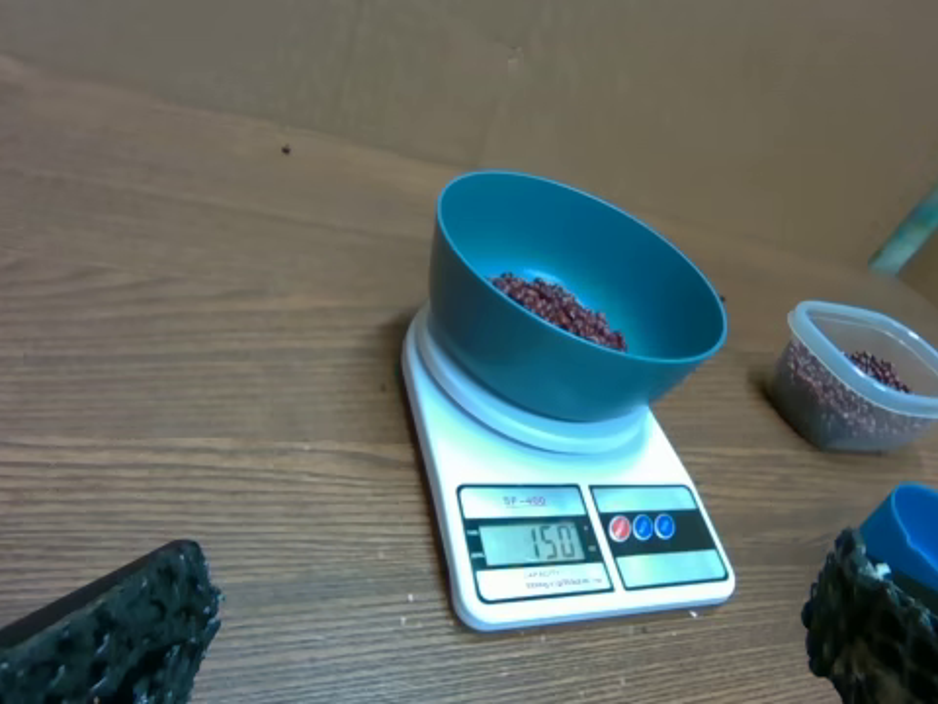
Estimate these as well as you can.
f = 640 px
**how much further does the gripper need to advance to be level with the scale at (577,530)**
16.8 centimetres

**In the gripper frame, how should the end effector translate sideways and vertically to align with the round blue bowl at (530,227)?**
0.3 centimetres right, 3.5 centimetres down

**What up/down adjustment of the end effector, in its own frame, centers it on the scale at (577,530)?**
14.0 centimetres down

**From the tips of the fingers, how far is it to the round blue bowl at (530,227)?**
33.2 centimetres

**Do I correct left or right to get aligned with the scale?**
right

